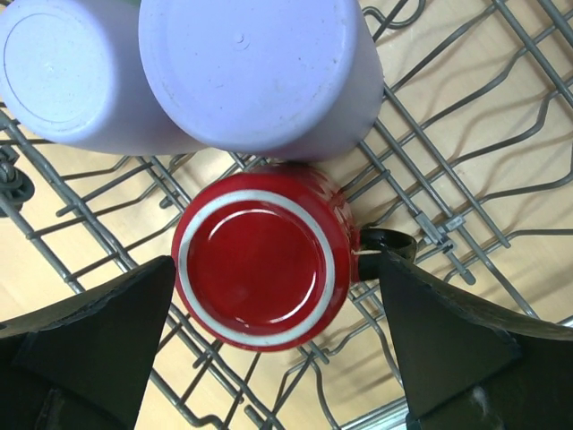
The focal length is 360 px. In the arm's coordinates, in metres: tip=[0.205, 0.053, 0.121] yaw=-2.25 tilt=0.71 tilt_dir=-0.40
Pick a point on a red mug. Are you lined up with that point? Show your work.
Red mug: at (267, 241)
Where the gripper would land if it went straight down: (275, 263)
Offset right in the image: about -0.003 m
Offset up in the image: about 0.010 m
Image right, in the arm's axes = (cos(yaw), sin(yaw)) = (cos(-2.25), sin(-2.25)) = (-0.628, -0.778)
Image up, in the arm's axes = (-sin(yaw), cos(yaw)) = (0.778, -0.628)
Move = offset right * image right + offset up * image up = -0.003 * (-0.628, -0.778) + 0.010 * (0.778, -0.628) = (0.010, -0.004) m
New position = tip + move = (0.205, 0.053) + (0.010, -0.004) = (0.215, 0.049) m
Distance to move = sqrt(0.010^2 + (-0.004)^2) = 0.011 m
Lined up (within 0.02 m)? 0.011 < 0.02, so yes
